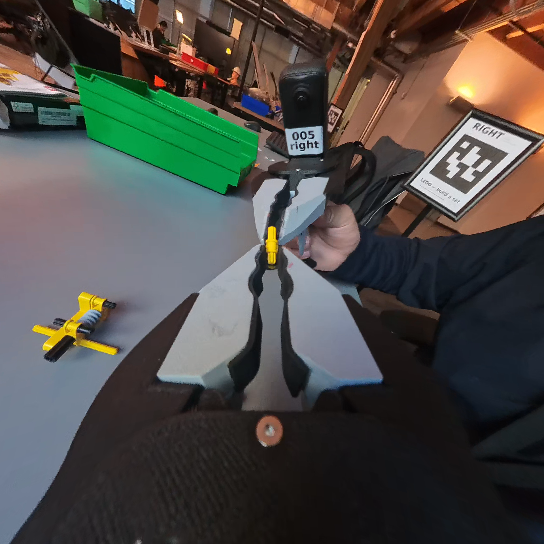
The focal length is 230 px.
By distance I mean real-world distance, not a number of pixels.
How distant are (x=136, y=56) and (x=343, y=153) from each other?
3.052m

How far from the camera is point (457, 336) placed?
290mm

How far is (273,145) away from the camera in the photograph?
0.992 metres

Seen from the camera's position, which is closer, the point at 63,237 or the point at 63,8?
the point at 63,237

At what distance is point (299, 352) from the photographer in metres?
0.071

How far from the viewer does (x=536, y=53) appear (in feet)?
11.300

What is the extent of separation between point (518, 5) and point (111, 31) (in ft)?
15.407

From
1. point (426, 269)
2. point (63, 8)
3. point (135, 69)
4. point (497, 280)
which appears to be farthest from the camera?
point (135, 69)

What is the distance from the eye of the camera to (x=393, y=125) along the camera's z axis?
15.656ft

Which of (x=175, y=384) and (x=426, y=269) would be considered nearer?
(x=175, y=384)

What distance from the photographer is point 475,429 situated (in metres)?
0.231

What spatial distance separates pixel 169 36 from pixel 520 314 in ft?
24.273

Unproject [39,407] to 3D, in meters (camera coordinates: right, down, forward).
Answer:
(-0.134, 0.078, 0.132)

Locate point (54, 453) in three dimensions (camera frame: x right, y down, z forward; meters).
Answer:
(-0.116, 0.096, 0.121)

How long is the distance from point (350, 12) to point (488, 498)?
7.499m

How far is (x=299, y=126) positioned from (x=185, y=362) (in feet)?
0.822

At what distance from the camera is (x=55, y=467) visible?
0.118 m

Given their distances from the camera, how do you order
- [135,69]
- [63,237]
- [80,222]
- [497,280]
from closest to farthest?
[63,237] → [80,222] → [497,280] → [135,69]

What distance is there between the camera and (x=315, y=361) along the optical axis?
68 millimetres

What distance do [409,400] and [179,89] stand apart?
205.76 inches

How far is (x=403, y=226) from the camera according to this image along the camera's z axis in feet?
13.416

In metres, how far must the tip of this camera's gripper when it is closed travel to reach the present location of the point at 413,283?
0.348

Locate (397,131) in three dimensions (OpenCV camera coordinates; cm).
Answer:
(253.0, -282.0, 458.5)

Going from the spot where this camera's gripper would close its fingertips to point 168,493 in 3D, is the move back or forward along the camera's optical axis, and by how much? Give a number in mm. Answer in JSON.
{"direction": "back", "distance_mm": 111}

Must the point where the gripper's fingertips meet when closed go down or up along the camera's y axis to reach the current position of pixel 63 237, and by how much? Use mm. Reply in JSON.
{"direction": "up", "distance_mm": 20}

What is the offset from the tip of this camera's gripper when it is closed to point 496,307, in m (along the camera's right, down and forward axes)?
(0.267, 0.058, 0.119)

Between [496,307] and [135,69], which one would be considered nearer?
[496,307]
